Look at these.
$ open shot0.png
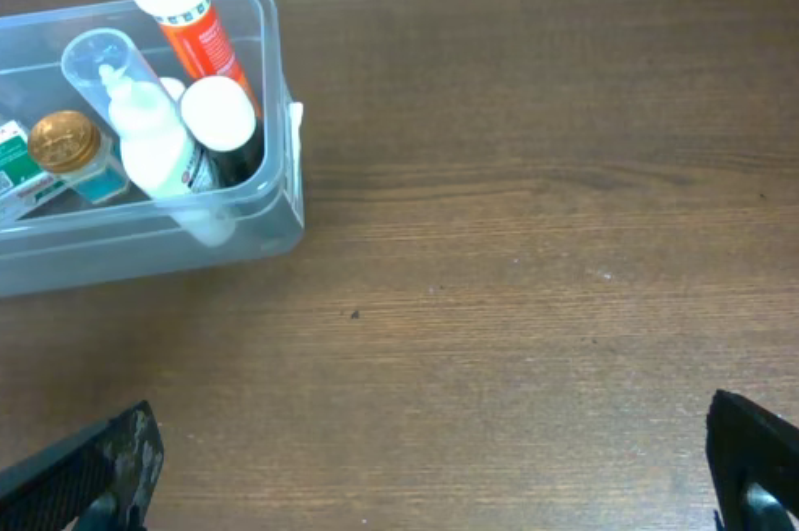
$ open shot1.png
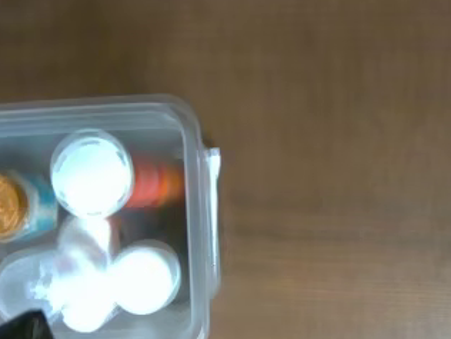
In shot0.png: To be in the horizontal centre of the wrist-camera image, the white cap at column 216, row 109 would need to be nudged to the right.
